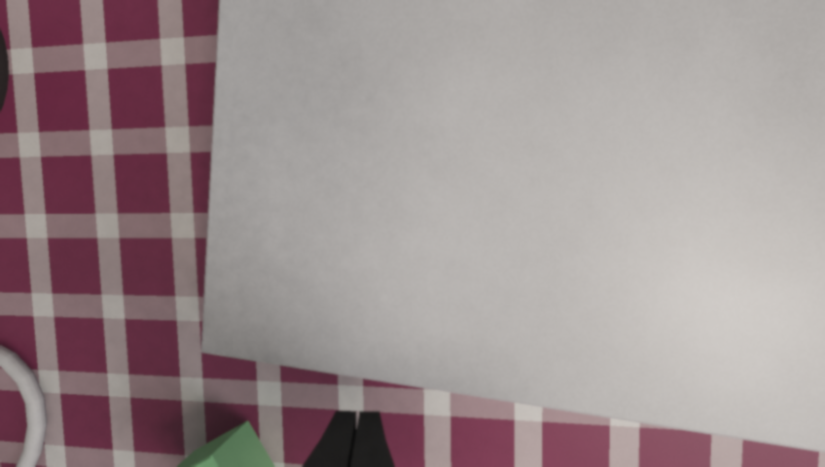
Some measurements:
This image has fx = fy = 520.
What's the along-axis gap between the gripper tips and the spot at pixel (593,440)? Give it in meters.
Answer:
0.007 m
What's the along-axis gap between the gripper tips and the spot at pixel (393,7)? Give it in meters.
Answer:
0.015 m
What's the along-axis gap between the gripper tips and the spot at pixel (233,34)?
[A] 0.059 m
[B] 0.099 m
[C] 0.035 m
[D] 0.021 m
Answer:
D
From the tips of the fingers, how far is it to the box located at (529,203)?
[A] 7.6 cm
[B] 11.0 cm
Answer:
A
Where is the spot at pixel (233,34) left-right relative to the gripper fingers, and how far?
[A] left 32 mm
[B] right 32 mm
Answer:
A
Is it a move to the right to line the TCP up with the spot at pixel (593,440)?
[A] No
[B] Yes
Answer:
B
